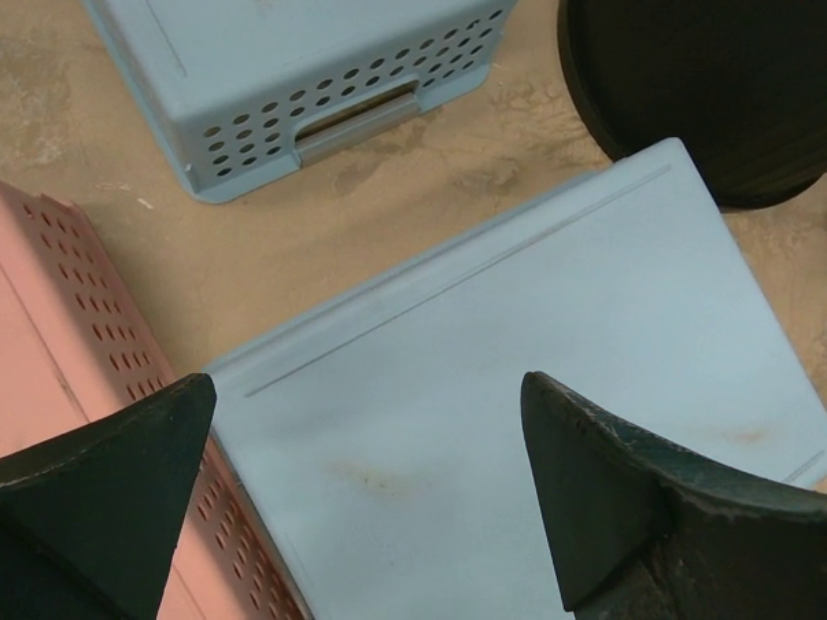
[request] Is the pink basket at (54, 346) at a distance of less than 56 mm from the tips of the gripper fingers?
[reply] no
